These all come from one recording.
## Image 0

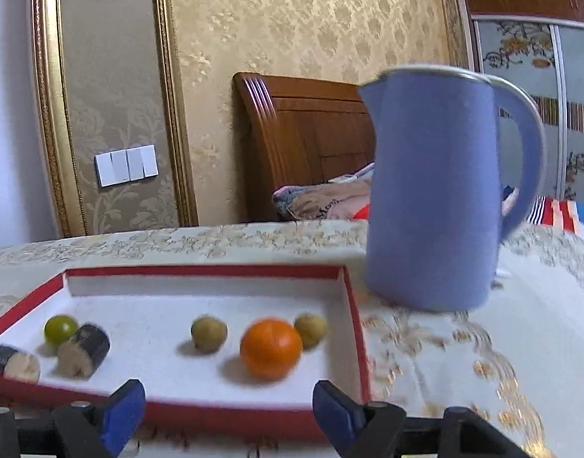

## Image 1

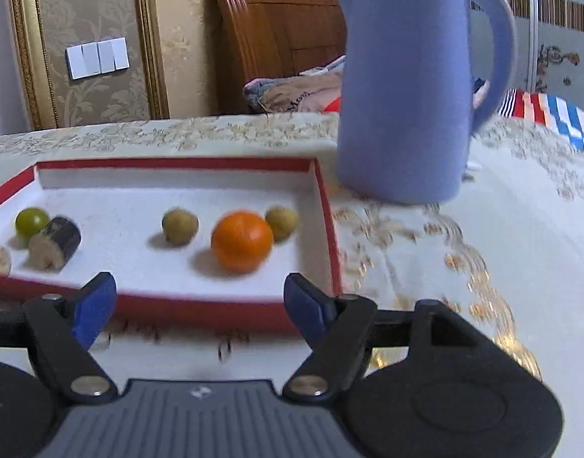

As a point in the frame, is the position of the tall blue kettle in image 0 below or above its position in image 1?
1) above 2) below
2

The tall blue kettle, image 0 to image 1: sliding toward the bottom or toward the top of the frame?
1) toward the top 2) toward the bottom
1

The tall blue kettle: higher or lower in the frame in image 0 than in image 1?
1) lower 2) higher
1

